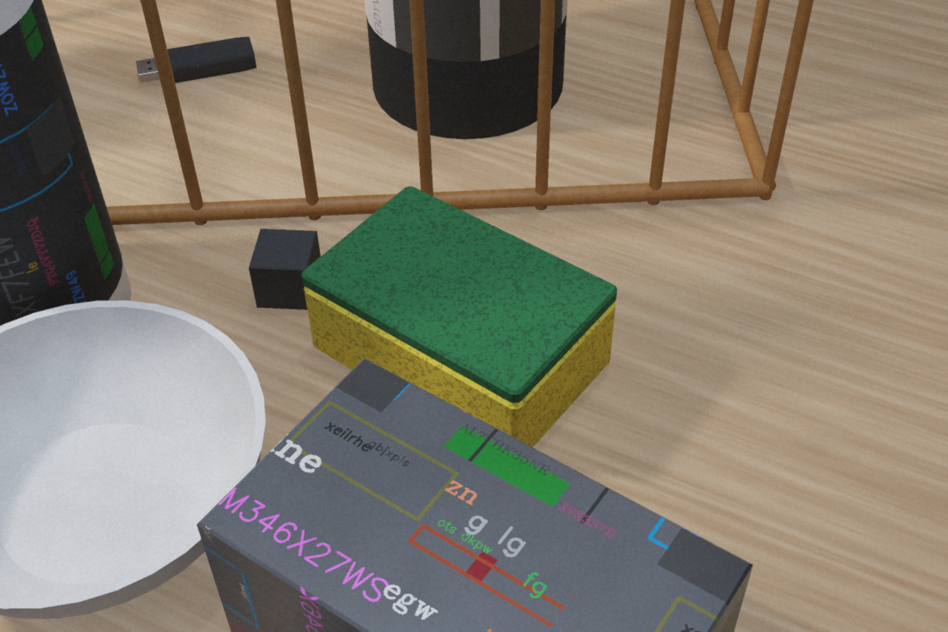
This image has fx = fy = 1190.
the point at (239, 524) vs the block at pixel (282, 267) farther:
The block at pixel (282, 267).
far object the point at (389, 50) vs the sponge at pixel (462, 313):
The point at (389, 50).
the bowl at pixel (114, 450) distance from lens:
40 cm.
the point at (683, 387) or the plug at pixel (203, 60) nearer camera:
The point at (683, 387).
